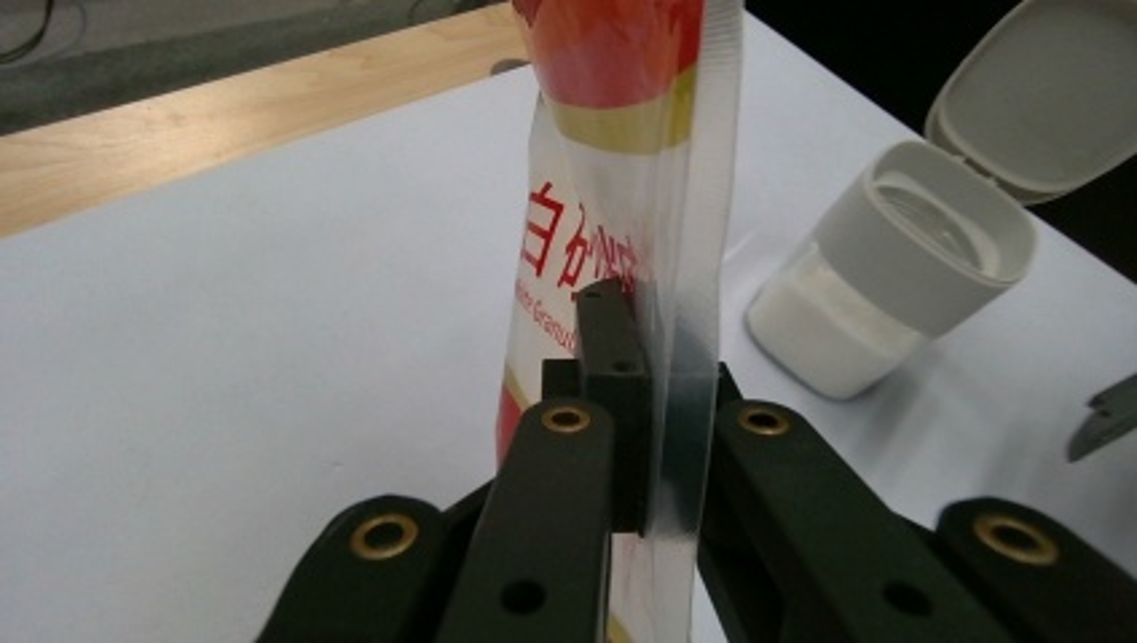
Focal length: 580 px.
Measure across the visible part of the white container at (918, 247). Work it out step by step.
Real size: about 6.7 cm
Opposite edges: (914, 143), (1031, 249)
Size in the image = sqrt((1031 - 914)^2 + (249 - 143)^2) = 158 px
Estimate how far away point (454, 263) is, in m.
0.285
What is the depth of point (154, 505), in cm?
19.1
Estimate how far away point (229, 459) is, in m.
0.206
